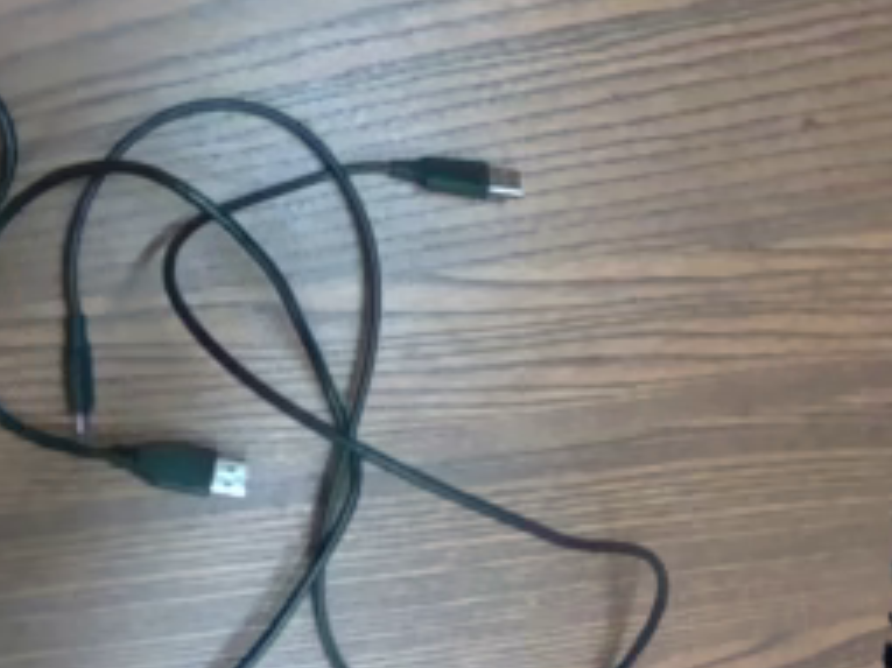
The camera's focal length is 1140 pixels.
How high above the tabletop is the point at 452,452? 0.0 in
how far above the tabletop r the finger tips 13.0 in
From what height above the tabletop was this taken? 16.6 in
